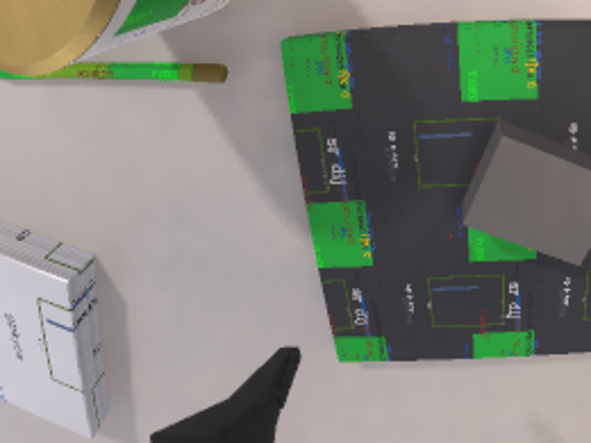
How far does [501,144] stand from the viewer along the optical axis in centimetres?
19.5

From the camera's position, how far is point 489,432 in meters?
0.31

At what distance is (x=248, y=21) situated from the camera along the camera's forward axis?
0.24 m

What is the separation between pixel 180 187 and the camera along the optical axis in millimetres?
282

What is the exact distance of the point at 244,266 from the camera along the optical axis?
0.29 m

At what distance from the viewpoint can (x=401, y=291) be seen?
0.26 m

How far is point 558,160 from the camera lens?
7.52 inches

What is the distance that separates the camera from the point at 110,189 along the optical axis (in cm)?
29.5
